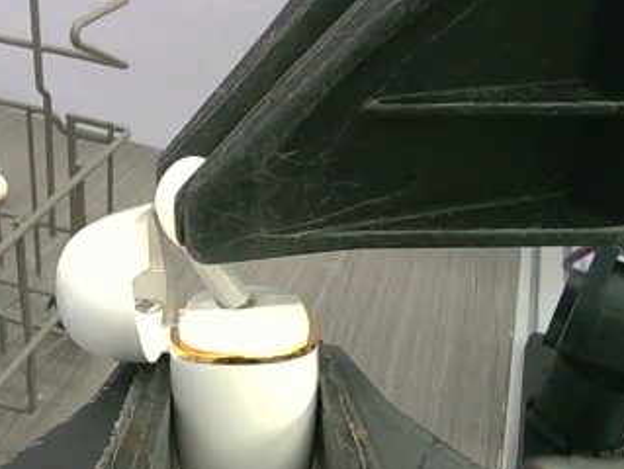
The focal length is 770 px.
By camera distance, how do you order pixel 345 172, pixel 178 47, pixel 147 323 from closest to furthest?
pixel 147 323 < pixel 345 172 < pixel 178 47

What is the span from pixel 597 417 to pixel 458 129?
0.403 m

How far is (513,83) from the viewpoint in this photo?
0.132 metres

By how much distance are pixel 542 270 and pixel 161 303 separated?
648mm

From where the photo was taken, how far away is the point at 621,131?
5.31 inches

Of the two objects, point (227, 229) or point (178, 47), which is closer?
point (227, 229)

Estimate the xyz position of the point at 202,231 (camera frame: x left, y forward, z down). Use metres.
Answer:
(0.018, 0.125, 0.000)

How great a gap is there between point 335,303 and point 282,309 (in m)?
0.504

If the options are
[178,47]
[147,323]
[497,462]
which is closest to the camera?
[147,323]

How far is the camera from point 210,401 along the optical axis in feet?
0.348

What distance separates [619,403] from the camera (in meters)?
0.474

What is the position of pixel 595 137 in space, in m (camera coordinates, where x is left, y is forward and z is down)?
(-0.049, 0.138, -0.017)

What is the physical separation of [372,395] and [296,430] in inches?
0.48

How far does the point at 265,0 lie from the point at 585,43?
64.1 cm

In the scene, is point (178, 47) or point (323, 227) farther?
point (178, 47)

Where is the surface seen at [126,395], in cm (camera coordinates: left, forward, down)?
(2.7, 10.9, 2.3)

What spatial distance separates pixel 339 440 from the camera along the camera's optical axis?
3.74 inches

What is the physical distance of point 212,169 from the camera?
0.123 metres

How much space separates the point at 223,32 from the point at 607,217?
0.667 metres

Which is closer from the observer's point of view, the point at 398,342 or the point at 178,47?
the point at 398,342

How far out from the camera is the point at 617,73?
0.133 metres

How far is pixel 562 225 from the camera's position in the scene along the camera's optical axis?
0.138 m

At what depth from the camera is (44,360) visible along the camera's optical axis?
500mm
